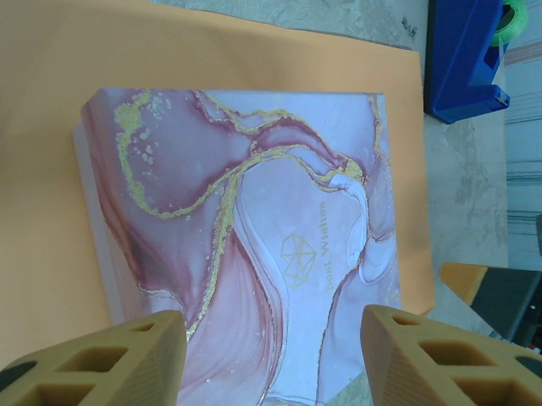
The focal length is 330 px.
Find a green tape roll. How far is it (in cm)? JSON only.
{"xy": [512, 24], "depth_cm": 32.7}
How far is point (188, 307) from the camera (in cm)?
11.3
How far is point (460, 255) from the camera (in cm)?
44.1
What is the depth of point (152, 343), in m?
0.072
